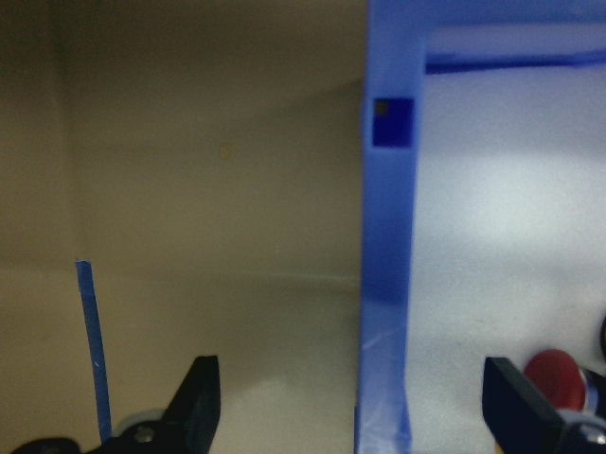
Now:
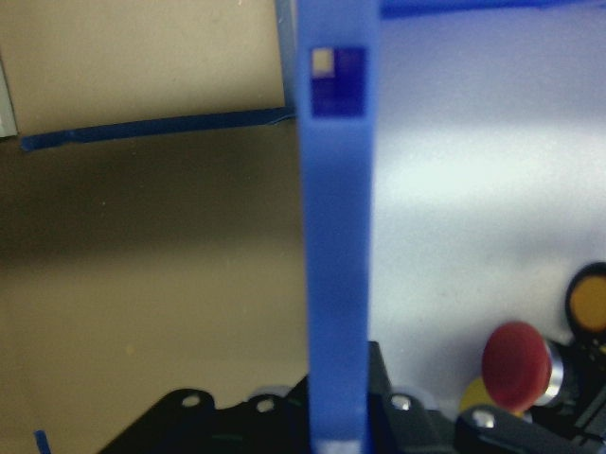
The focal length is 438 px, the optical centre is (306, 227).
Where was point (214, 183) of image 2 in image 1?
out of view
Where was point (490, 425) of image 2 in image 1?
on the gripper
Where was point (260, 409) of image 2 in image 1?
on the gripper
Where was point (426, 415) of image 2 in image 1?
on the gripper
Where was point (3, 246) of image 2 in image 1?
out of view
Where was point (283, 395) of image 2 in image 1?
on the gripper
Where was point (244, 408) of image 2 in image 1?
on the gripper
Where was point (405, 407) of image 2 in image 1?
on the gripper
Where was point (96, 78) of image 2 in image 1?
out of view
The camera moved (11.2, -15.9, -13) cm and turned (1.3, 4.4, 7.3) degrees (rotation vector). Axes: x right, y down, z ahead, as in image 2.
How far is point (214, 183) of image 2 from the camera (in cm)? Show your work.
In image 1: out of view, so can't triangulate
Depth ≈ 31.2 cm
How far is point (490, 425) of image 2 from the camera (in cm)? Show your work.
In image 1: it moves with the camera, so can't triangulate
Depth ≈ 10.2 cm
